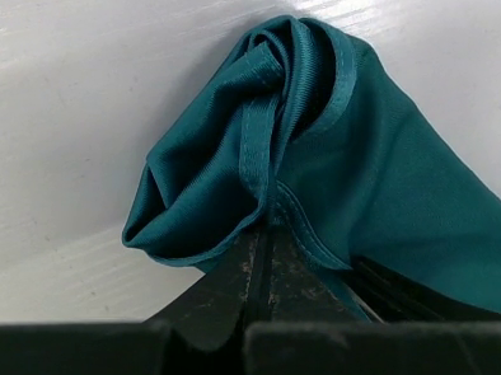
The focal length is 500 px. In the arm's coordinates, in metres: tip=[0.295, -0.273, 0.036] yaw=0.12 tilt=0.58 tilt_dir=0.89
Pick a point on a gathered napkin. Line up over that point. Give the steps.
Gathered napkin: at (300, 139)
Spot straight below the gripper: (239, 192)
Gap right in the picture ≈ 0.014 m
Gap up in the picture ≈ 0.025 m
Picture right, in the arm's axes = (cos(yaw), sin(yaw)) = (cos(0.12), sin(0.12)) = (0.993, 0.120)
Picture up, in the arm's axes = (-sin(yaw), cos(yaw)) = (-0.120, 0.993)
Move = gap right × picture right + gap up × picture up = 0.014 × (0.993, 0.120) + 0.025 × (-0.120, 0.993) = (0.011, 0.027) m
New position = tip + move = (0.295, -0.273) + (0.011, 0.027) = (0.306, -0.246) m
Length of the move = √(0.011² + 0.027²) = 0.029 m
Lined up before moving (within 0.02 m)? 0.029 ≥ 0.02, so no
